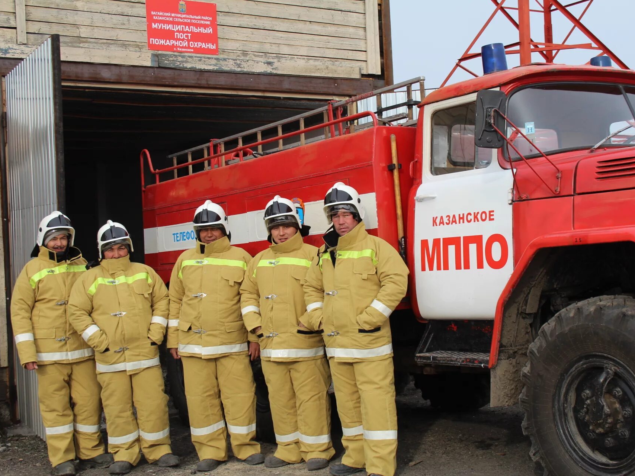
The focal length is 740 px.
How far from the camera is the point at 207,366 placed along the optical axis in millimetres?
5779

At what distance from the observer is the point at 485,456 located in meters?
5.52

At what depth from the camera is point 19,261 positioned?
7.42 meters

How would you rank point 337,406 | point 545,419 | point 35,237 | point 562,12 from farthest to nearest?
point 562,12
point 35,237
point 337,406
point 545,419

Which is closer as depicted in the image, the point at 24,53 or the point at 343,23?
the point at 24,53

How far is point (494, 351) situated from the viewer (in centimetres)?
436

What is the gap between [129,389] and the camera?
231 inches

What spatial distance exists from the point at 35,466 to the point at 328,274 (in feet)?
10.1

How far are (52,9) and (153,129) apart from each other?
13.8 feet

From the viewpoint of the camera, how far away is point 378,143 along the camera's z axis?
17.1 ft

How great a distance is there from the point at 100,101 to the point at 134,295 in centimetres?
459

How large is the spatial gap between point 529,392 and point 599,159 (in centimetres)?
135

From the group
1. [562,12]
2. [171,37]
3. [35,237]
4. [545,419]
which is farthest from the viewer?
[562,12]

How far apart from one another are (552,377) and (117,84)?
21.5 ft

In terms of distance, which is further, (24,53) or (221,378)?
(24,53)

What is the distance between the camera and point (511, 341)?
441cm

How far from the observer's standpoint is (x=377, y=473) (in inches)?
192

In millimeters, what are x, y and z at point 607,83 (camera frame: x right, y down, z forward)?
(1877, -1004, 4765)

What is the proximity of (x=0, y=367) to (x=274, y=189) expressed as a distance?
3828mm

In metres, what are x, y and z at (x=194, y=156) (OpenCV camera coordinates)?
(-2.11, -1.40, 12.66)

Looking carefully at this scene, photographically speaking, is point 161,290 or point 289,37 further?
point 289,37

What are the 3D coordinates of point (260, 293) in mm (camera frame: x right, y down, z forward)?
(-434, 421, 5634)

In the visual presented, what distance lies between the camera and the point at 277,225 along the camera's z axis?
5593 millimetres
